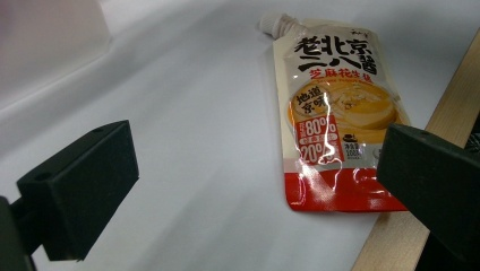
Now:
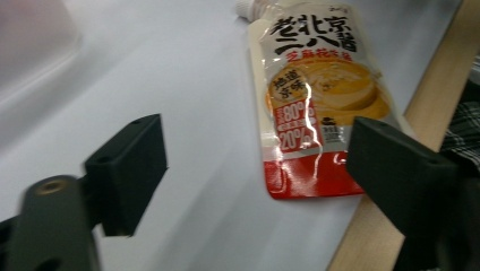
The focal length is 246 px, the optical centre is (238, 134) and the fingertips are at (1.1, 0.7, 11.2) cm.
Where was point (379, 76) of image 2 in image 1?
[398, 99]
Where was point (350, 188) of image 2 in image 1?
[369, 205]
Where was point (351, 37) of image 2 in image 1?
[371, 60]
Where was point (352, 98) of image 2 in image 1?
[373, 118]
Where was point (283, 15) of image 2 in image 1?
[307, 34]
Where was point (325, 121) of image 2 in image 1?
[347, 138]
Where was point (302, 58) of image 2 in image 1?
[325, 76]
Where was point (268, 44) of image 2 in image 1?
[292, 60]
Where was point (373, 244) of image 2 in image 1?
[387, 263]
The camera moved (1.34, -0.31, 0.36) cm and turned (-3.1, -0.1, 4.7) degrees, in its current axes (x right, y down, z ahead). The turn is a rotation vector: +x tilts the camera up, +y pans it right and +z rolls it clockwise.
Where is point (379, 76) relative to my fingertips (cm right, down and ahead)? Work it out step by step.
Match in image 1: (398, 99)
Lens distortion: small
With the camera's turn undone = (398, 99) rotated by (3.1, 0.1, -4.7) degrees = (396, 72)
Disparity in x = 396 − 379 = 17 px
Pixels from centre = 396 − 238 = 158 px
Depth = (focal length × move right − pixels from centre × move ahead) ÷ disparity = (246 × 1.34 − 158 × 0.36) ÷ 17 = (329.64 − 56.88) ÷ 17 = 272.76 ÷ 17 = 16.0 cm
Right of the camera = (x − centre x) × depth ÷ focal length = (379 − 238) × 16.0 ÷ 246 = 9.2 cm
Down from the camera = (y − centre y) × depth ÷ focal length = (76 − 134) × 16.0 ÷ 246 = -3.8 cm
From the fingertips = (right, down, depth) − fingertips = (9.2, -3.8, 16.0) − (1.1, 0.7, 11.2) = (8.1, -4.5, 4.8) cm
Between the fingers? no
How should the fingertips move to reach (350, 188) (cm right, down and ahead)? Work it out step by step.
Match in image 1: (369, 205)
Lens distortion: small
With the camera's turn undone = (369, 205) rotated by (3.1, 0.1, -4.7) degrees = (373, 180)
Disparity in x = 373 − 350 = 23 px
Pixels from centre = 373 − 238 = 135 px
Depth = (focal length × move right − pixels from centre × move ahead) ÷ disparity = (246 × 1.34 − 135 × 0.36) ÷ 23 = (329.64 − 48.6) ÷ 23 = 281.04 ÷ 23 = 12.2 cm
Right of the camera = (x − centre x) × depth ÷ focal length = (350 − 238) × 12.2 ÷ 246 = 5.6 cm
Down from the camera = (y − centre y) × depth ÷ focal length = (188 − 134) × 12.2 ÷ 246 = 2.7 cm
From the fingertips = (right, down, depth) − fingertips = (5.6, 2.7, 12.2) − (1.1, 0.7, 11.2) = (4.5, 2.0, 1.0) cm
Between the fingers? no
